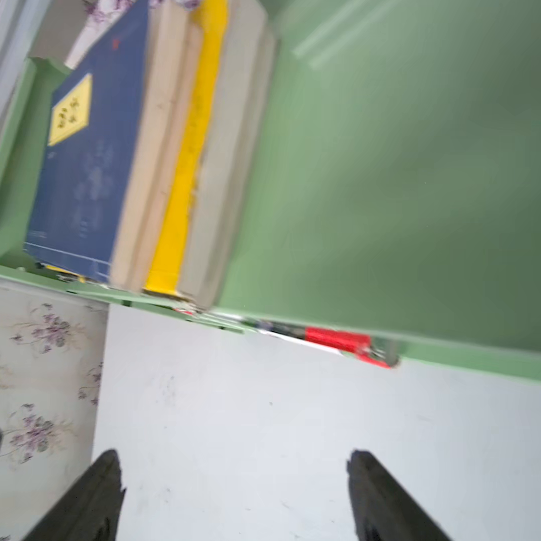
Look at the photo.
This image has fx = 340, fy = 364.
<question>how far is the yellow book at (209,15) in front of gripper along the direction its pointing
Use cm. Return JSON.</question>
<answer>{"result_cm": 14.6}</answer>
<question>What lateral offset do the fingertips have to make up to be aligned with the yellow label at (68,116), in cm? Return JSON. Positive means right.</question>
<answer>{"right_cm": -11.9}</answer>
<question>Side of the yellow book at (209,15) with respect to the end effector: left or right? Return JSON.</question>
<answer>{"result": "left"}</answer>
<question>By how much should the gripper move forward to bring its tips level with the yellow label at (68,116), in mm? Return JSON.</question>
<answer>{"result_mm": 206}</answer>
